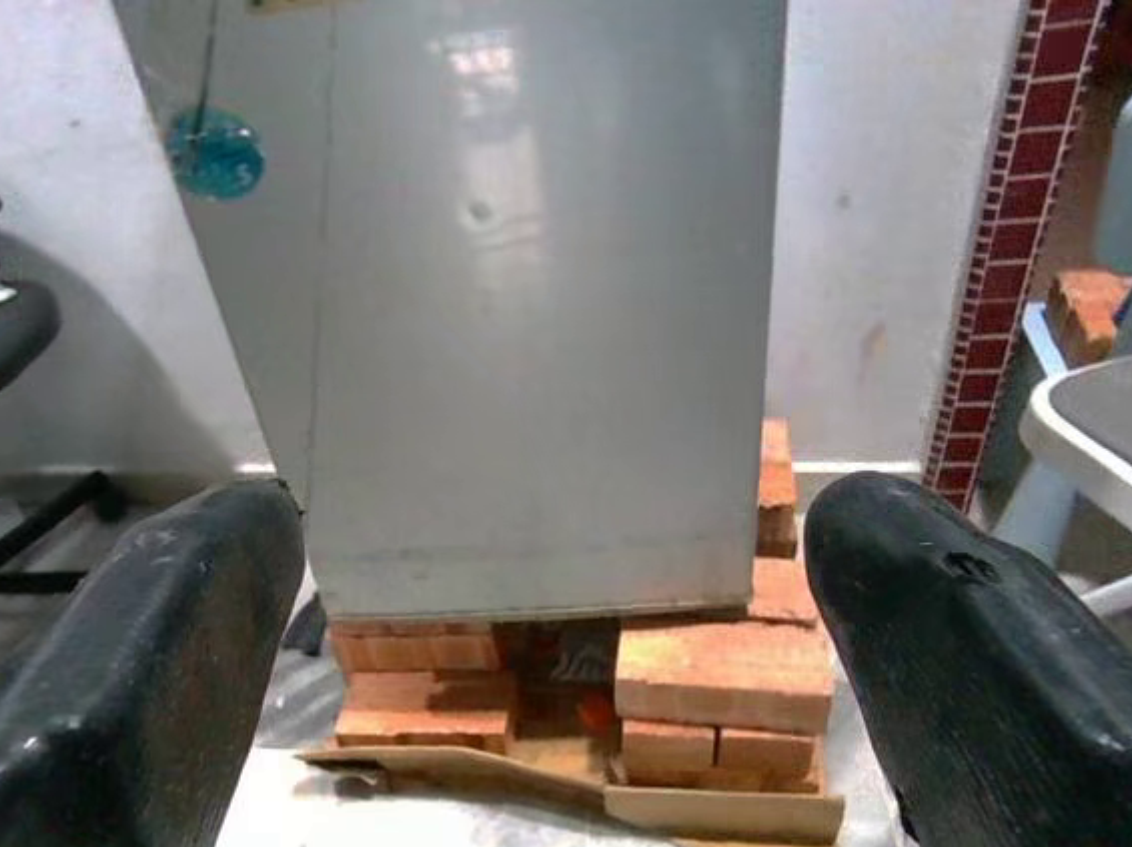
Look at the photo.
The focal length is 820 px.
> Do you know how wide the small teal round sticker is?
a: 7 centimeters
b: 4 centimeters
a: 7 centimeters
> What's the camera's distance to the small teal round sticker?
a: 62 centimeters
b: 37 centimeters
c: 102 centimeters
a: 62 centimeters
